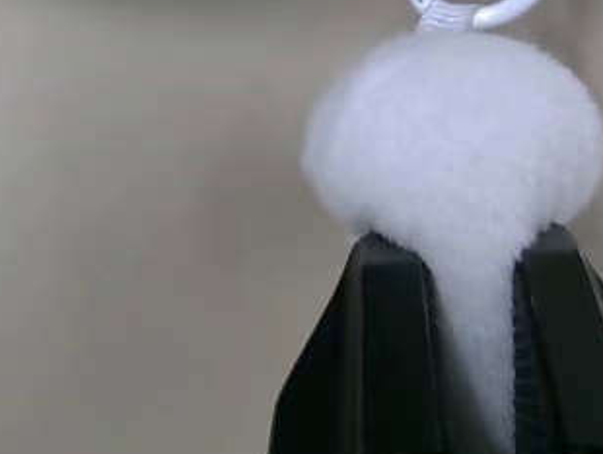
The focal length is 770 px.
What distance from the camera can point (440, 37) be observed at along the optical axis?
0.291 feet

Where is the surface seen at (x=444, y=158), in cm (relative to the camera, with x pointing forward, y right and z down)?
(7.9, 1.5, -0.7)

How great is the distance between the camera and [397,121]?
82 mm

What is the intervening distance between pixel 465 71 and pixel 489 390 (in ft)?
0.113

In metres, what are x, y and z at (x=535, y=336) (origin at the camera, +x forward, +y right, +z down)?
(0.066, 0.020, 0.009)

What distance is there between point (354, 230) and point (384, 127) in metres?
0.012

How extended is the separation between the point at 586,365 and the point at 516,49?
4.1 cm

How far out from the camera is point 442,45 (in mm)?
87

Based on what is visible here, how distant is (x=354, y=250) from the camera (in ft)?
0.259

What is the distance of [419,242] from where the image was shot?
3.03 inches

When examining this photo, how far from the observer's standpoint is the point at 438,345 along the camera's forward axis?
71 millimetres

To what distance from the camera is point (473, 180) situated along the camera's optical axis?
77mm

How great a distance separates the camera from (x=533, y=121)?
8.1cm

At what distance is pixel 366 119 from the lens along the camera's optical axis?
0.085 meters

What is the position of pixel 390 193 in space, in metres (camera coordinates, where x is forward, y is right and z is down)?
(0.080, 0.009, -0.004)

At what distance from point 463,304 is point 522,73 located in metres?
0.028
